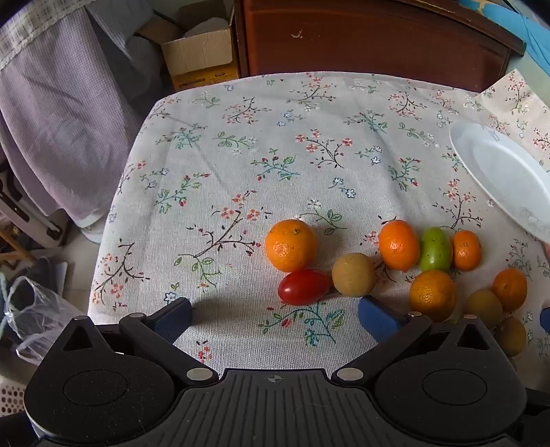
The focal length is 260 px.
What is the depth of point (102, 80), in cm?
27.6
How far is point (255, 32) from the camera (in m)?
0.24
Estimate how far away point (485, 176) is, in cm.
20.0
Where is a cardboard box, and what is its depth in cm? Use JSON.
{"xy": [201, 59], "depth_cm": 35.4}
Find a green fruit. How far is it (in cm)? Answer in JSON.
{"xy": [436, 249], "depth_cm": 14.4}
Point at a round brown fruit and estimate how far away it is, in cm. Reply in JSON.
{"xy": [354, 276], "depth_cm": 13.9}
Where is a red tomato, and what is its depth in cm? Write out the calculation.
Position in the image: (300, 287)
Edge pixels: (278, 294), (330, 280)
Size in pixels = sqrt((330 - 278)^2 + (294 - 280)^2) = 54 px
Actual size ≈ 3.2 cm
Depth = focal length * actual size / size in pixels = 260 * 3.2 / 54 = 15.4 cm
